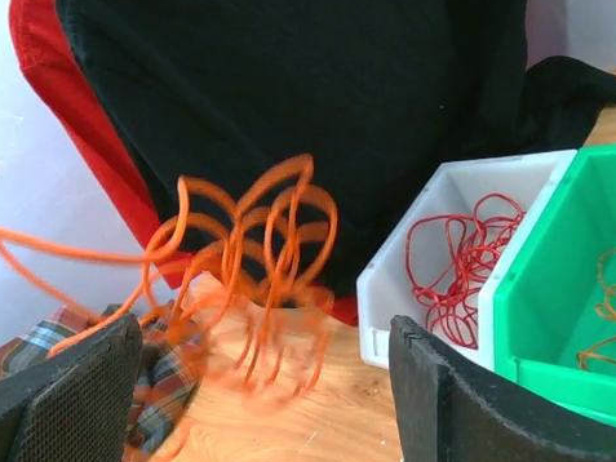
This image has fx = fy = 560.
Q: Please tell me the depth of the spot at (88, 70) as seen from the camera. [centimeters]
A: 35.5cm.
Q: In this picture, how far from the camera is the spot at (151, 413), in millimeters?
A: 562mm.
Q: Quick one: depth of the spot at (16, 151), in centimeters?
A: 69.9cm.
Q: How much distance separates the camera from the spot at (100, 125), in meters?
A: 0.459m.
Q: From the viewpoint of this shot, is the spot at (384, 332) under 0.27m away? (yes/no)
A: No.
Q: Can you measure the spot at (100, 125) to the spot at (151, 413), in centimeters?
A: 29.6cm.
